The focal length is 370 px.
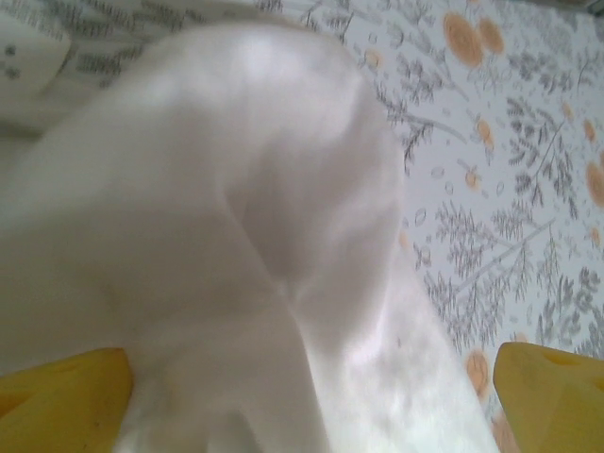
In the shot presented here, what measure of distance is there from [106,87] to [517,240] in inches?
9.10

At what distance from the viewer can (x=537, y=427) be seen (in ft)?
0.255

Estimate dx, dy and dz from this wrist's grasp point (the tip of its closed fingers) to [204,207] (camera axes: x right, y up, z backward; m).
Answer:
(-0.032, 0.040, -0.015)

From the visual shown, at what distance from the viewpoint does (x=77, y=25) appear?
119 mm

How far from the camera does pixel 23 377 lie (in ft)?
0.248

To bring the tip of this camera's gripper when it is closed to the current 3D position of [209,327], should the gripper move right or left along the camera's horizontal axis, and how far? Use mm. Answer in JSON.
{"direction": "left", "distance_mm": 29}

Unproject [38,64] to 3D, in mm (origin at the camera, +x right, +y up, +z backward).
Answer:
(-81, 49, -110)

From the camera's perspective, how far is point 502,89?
0.851ft

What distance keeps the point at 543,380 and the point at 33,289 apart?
12.1cm

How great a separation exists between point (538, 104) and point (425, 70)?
13.3 cm

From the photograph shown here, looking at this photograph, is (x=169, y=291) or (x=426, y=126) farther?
(x=426, y=126)

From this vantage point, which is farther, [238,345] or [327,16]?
[327,16]

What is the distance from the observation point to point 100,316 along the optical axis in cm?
9.9

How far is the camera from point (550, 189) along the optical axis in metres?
0.265

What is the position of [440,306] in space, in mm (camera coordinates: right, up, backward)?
(66, -38, -178)

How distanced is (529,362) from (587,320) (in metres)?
0.228

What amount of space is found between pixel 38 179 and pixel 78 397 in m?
0.056

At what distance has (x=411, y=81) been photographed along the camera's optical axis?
0.205 m

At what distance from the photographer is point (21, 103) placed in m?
0.106

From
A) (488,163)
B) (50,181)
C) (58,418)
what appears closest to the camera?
(58,418)

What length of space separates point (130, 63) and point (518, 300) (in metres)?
0.227

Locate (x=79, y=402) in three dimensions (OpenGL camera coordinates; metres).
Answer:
(-0.046, -0.036, -0.075)

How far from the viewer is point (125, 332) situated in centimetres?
10.1

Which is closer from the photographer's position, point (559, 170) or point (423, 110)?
point (423, 110)

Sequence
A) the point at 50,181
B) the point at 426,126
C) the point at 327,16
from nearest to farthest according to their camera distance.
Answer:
the point at 50,181 < the point at 327,16 < the point at 426,126

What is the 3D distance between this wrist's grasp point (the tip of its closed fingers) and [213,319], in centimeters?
3.2

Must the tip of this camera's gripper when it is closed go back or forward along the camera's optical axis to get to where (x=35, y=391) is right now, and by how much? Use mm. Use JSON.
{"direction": "back", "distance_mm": 23}
